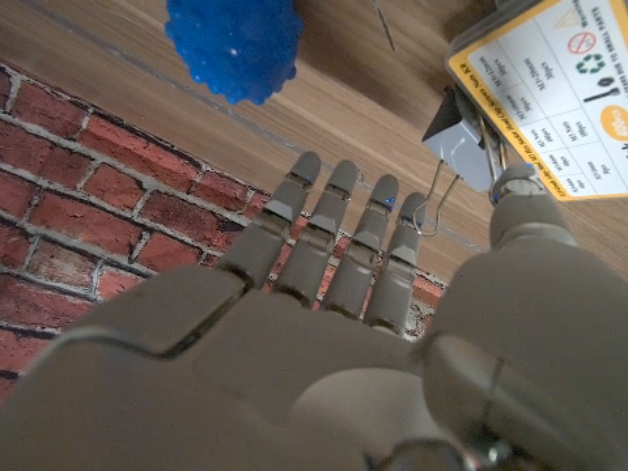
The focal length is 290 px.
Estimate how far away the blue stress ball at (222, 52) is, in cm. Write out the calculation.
Actual size ≈ 5.4 cm
Opposite edges: (177, 52), (297, 52)
Apparent size = 297 − 177 = 120 px
Depth = focal length × actual size ÷ apparent size = 290 × 5.4 ÷ 120 = 13.1 cm
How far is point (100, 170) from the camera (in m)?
0.49
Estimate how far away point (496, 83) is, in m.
0.13
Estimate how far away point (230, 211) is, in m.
0.54
